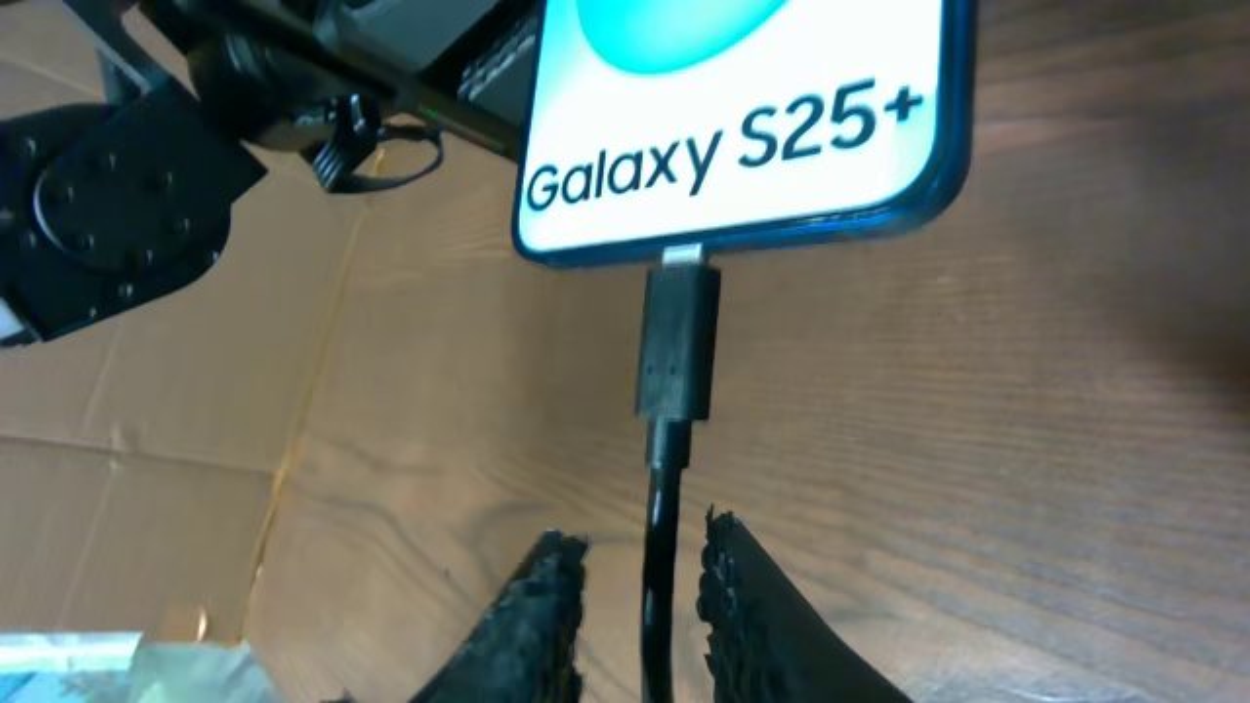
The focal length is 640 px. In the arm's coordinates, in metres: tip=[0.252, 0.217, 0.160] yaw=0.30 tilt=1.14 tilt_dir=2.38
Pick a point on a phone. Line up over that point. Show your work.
Phone: at (749, 124)
Spot straight below the gripper: (1014, 636)
Offset right in the image ≈ 0.041 m, after correcting for the viewing angle (in raw pixels, the point is left of the landing spot)
Offset up in the image ≈ 0.053 m
Image right, in the arm's axes = (cos(yaw), sin(yaw)) = (cos(0.30), sin(0.30)) = (0.955, 0.296)
Image up, in the arm's axes = (-sin(yaw), cos(yaw)) = (-0.296, 0.955)
Move = offset right × image right + offset up × image up = 0.041 × (0.955, 0.296) + 0.053 × (-0.296, 0.955) = (0.023, 0.063) m
New position = tip + move = (0.252, 0.217) + (0.023, 0.063) = (0.275, 0.280) m
Distance to move = √(0.023² + 0.063²) = 0.067 m
Lined up already (within 0.02 m)? 0.067 ≥ 0.02, so no
